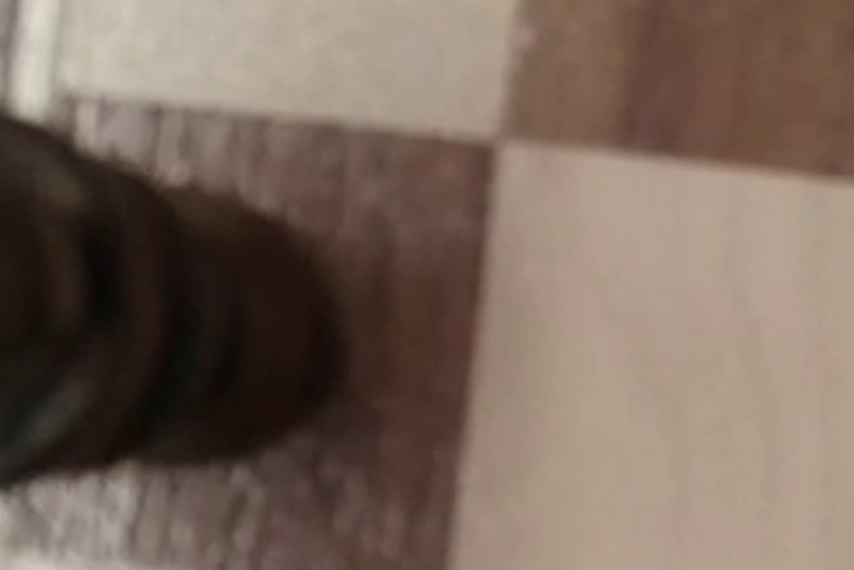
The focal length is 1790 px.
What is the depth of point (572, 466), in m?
0.115
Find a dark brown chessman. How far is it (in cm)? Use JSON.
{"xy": [1, 309], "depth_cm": 6.4}
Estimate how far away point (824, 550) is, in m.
0.115
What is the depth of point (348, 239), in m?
0.115
